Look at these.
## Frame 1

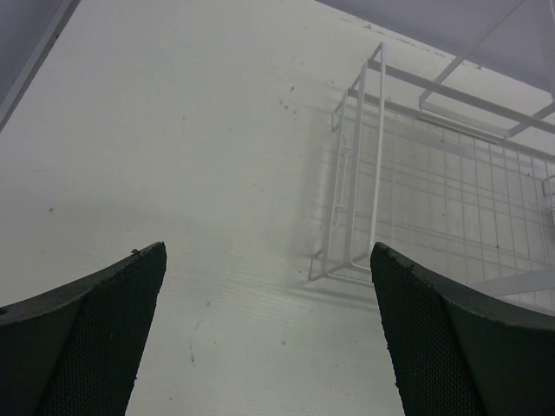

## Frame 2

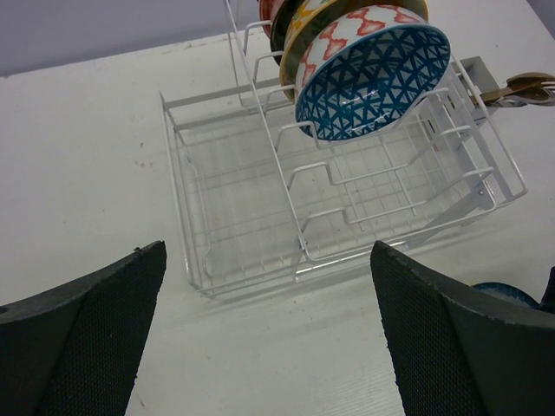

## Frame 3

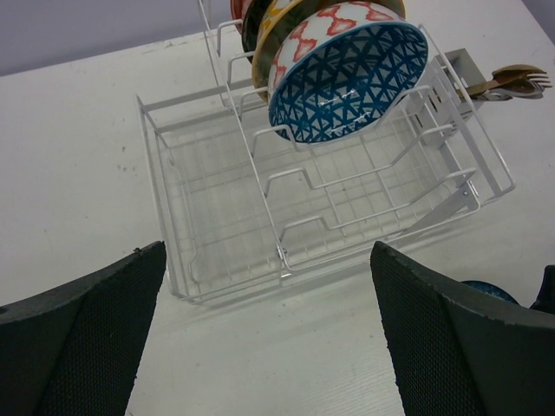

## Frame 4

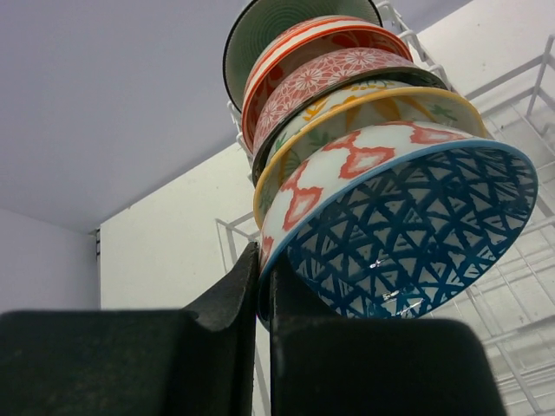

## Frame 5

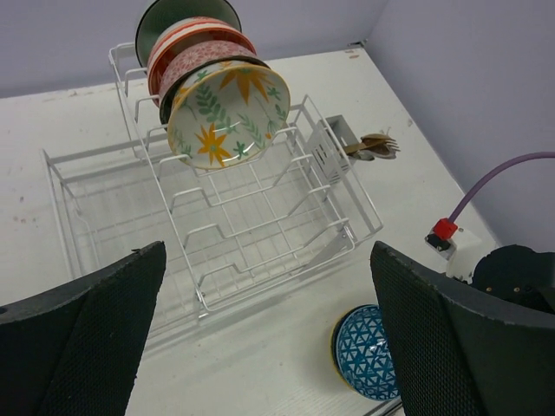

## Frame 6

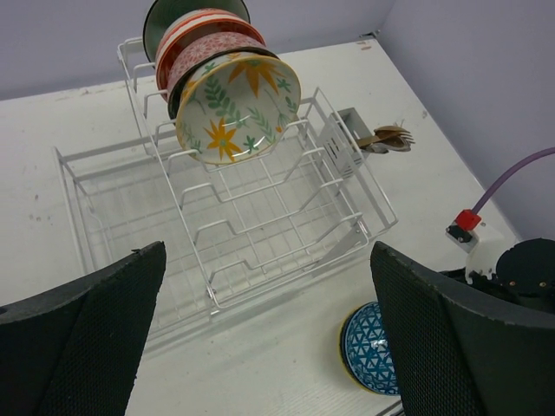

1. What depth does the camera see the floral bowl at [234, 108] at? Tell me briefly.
About 13.9 inches.
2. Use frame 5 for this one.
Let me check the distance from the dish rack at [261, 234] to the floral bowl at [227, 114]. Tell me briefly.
roughly 10.4 inches
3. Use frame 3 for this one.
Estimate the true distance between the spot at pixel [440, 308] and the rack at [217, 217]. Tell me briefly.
Somewhere around 17.3 inches.
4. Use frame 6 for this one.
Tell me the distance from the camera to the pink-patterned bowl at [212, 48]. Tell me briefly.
Roughly 10.7 inches.
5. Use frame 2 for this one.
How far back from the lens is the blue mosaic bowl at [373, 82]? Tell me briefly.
11.7 inches.
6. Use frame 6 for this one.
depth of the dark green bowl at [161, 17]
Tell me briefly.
I'd estimate 12.0 inches.
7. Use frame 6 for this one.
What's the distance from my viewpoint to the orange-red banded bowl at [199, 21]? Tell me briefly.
It's 11.3 inches away.
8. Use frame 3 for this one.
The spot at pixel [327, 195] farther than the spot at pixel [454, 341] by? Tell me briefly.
Just about 17.1 inches.
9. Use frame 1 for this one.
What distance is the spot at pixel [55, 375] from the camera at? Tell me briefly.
Its depth is about 3.1 inches.
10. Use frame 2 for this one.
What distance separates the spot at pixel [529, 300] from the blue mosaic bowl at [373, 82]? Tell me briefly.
roughly 12.6 inches
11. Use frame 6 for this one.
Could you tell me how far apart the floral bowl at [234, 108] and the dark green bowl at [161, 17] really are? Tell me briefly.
About 4.1 inches apart.
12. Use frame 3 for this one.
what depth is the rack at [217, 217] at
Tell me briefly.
Estimated at 19.8 inches.
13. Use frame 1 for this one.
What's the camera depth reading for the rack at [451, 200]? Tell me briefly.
19.8 inches, roughly.
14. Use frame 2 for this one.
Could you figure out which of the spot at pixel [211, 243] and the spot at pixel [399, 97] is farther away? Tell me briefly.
The spot at pixel [211, 243], by depth.
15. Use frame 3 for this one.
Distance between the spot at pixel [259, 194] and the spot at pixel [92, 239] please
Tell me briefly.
Roughly 9.9 inches in a straight line.
